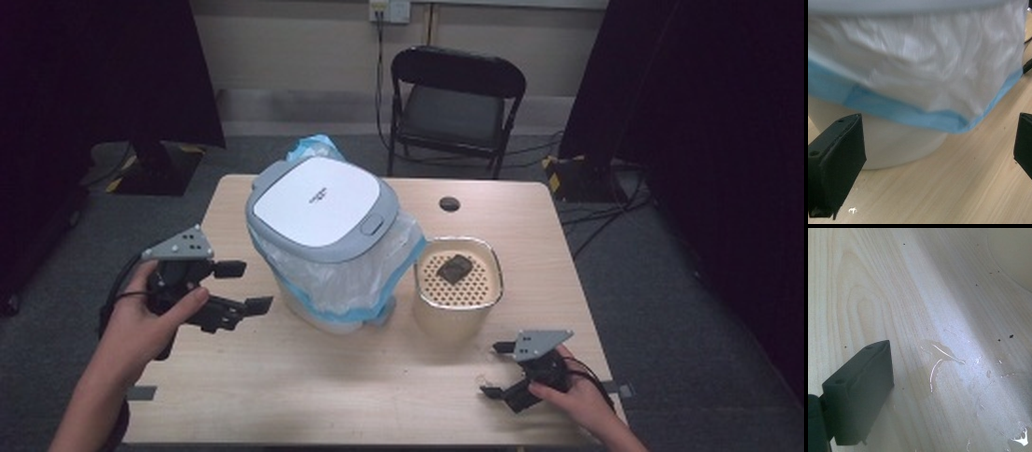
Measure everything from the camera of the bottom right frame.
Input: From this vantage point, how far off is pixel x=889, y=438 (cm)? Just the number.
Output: 9.5
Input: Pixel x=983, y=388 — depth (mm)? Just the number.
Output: 98
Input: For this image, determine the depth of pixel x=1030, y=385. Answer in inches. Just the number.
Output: 3.7
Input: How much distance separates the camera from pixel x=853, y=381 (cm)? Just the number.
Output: 6.4
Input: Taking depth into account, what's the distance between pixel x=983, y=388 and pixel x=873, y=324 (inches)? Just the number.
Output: 2.9
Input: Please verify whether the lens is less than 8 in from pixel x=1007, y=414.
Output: yep
